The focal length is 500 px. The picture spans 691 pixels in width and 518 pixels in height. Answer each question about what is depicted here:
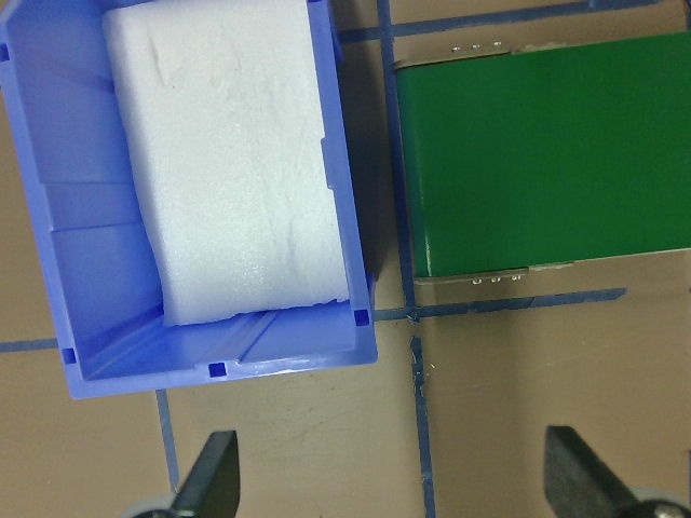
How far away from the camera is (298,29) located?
0.39 meters

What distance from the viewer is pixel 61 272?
1.033ft

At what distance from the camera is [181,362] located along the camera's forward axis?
0.33 metres

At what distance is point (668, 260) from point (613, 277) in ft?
0.16

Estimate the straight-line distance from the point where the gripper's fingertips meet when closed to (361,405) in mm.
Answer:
307

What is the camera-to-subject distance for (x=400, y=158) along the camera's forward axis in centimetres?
42.6

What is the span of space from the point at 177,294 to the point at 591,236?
32.3cm

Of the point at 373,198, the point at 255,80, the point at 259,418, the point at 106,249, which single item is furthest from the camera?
the point at 259,418

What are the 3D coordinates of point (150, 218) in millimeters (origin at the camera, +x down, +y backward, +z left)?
(-35, -411, 162)

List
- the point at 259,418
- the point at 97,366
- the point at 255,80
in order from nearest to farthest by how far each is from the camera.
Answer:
the point at 97,366 → the point at 255,80 → the point at 259,418

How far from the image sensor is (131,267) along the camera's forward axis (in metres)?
0.39

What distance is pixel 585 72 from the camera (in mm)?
341

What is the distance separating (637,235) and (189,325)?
351 millimetres

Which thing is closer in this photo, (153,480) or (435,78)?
(435,78)

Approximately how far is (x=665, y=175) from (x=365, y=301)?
0.754 feet

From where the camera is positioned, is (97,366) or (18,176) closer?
(97,366)

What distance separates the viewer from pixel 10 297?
461 mm

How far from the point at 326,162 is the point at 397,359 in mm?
223

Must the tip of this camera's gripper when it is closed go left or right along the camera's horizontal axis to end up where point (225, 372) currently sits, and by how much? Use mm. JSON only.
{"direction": "left", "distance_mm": 90}

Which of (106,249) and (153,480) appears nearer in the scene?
(106,249)

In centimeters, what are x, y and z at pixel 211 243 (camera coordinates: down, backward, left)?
(-1.4, -41.1, 11.3)

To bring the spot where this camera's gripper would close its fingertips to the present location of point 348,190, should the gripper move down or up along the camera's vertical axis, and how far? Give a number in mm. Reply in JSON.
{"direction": "up", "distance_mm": 99}

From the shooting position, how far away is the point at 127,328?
0.38m

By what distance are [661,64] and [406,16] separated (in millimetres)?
192

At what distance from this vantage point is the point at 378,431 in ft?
1.51

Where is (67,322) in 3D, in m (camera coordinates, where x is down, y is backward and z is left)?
(0.039, -0.317, 0.178)

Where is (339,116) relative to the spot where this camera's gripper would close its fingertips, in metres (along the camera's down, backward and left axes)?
(-0.141, -0.128, 0.018)
